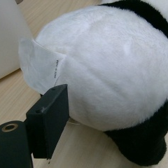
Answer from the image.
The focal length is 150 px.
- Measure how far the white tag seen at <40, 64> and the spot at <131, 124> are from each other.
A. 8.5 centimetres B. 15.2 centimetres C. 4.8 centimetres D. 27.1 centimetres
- A
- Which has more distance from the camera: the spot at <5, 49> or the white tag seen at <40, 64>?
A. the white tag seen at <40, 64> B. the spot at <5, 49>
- B
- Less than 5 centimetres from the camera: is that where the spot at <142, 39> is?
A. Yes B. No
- B
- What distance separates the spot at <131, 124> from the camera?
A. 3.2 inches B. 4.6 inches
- B
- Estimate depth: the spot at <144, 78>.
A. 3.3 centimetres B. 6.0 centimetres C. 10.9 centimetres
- C
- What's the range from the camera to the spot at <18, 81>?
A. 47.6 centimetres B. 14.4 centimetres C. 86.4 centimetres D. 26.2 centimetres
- D
